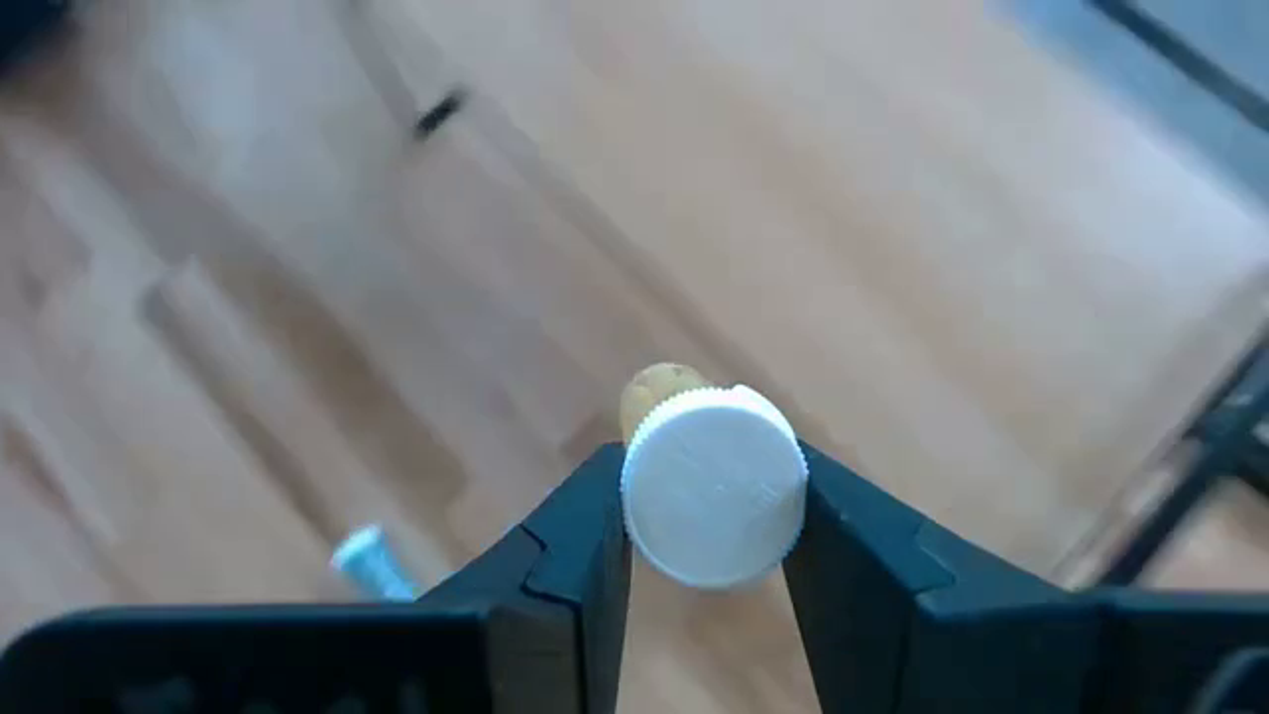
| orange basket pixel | no orange basket in this image |
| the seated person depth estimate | not visible |
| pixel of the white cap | column 708, row 482 |
